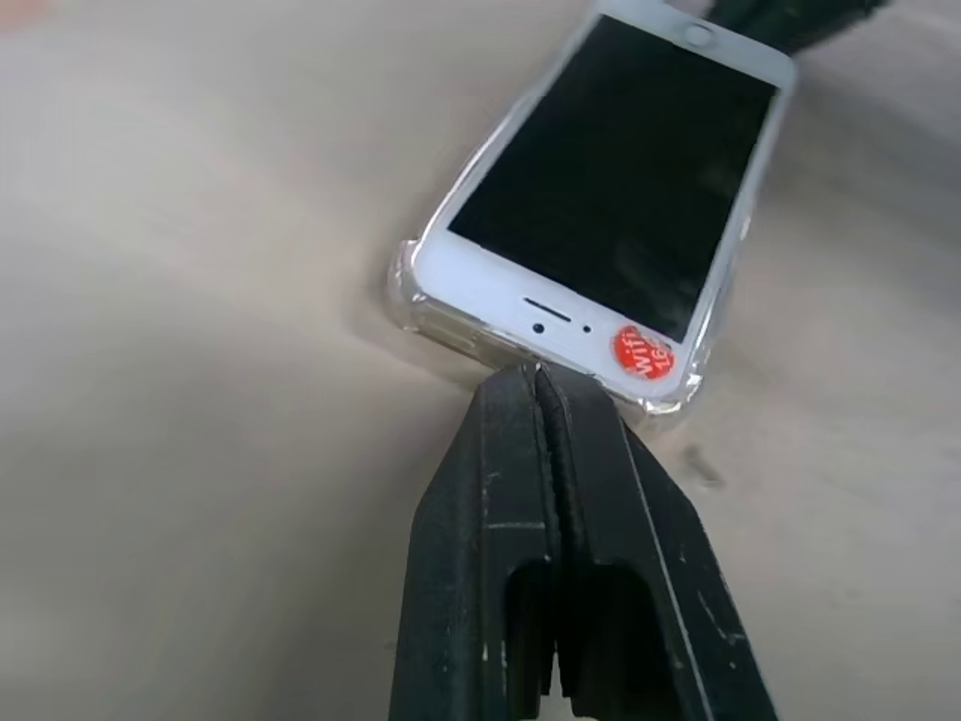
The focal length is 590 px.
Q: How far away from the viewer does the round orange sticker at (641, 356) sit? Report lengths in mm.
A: Looks like 109 mm.
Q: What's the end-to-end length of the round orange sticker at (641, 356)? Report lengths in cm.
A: I'd guess 1.1 cm.
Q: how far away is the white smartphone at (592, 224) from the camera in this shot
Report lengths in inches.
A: Somewhere near 4.8 in.
